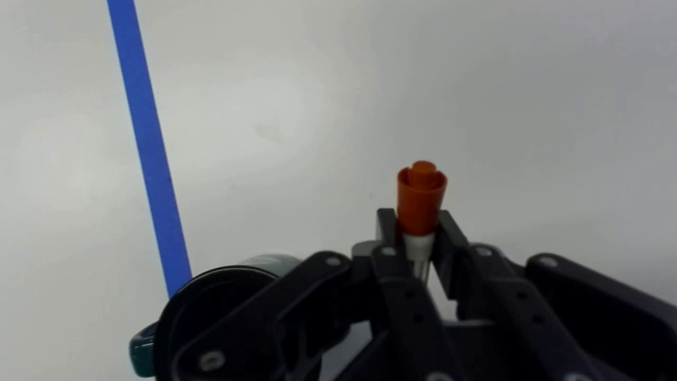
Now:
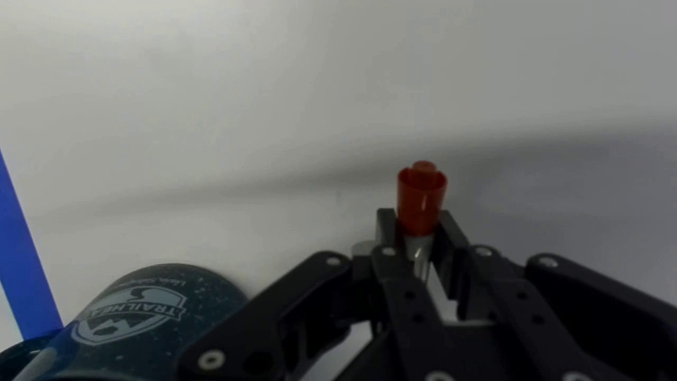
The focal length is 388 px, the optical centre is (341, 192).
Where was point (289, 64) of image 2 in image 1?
[336, 122]
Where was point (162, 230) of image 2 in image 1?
[269, 234]
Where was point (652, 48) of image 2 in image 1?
[558, 76]
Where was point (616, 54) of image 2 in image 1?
[535, 83]
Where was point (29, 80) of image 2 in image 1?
[198, 153]
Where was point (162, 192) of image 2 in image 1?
[268, 208]
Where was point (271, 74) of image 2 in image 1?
[327, 129]
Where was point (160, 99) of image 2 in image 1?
[266, 153]
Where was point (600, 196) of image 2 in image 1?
[559, 173]
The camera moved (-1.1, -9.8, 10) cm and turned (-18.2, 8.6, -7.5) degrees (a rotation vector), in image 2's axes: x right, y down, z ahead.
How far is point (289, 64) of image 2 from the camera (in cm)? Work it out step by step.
In image 1: (336, 122)
Lens distortion: small
With the camera's turn undone = (336, 122) rotated by (18.2, -8.6, 7.5) degrees = (292, -24)
Parallax in y = -24 - 64 = -88 px
Pixels from centre = -24 - 192 = -216 px
Depth = (focal length * move down - pixels from centre * move ahead) / parallax = (388 * (-9.8) - (-216) * 10) / (-88) = (-3802.4 - (-2160)) / (-88) = -1642.4 / (-88) = 18.7 cm
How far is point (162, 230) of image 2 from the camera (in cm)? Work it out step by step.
In image 1: (269, 234)
Lens distortion: small
With the camera's turn undone = (269, 234) rotated by (18.2, -8.6, 7.5) degrees = (207, 94)
Parallax in y = 94 - 230 = -136 px
Pixels from centre = 94 - 192 = -98 px
Depth = (focal length * move down - pixels from centre * move ahead) / parallax = (388 * (-9.8) - (-98) * 10) / (-136) = (-3802.4 - (-980)) / (-136) = -2822.4 / (-136) = 20.8 cm
